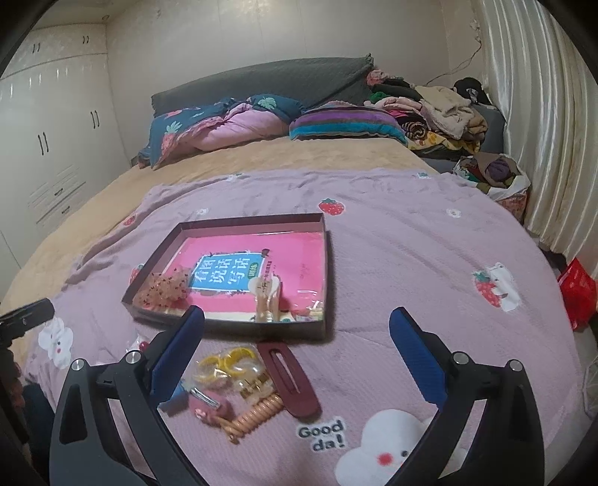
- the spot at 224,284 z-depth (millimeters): 335
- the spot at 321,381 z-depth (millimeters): 206
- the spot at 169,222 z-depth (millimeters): 504
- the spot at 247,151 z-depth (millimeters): 1063
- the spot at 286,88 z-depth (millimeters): 1641
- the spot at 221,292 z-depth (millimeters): 324
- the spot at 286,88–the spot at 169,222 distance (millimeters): 1744
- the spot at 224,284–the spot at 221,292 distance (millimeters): 15
